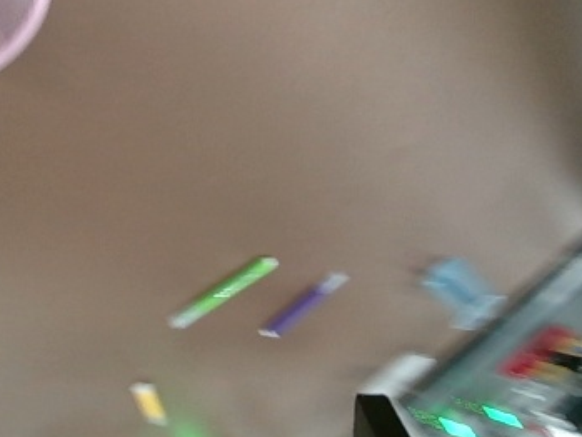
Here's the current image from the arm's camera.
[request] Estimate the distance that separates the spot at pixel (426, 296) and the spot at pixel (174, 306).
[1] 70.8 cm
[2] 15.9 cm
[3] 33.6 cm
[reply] 1
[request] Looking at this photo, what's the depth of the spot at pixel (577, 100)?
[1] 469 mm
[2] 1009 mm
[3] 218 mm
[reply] 2
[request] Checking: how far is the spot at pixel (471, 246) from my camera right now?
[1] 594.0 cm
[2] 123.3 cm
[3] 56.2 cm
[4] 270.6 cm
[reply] 2
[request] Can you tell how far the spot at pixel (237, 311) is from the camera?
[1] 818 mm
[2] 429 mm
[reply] 1
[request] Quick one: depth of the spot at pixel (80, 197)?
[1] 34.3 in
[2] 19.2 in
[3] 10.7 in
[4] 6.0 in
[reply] 2
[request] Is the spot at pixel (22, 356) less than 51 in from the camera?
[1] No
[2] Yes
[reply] 2
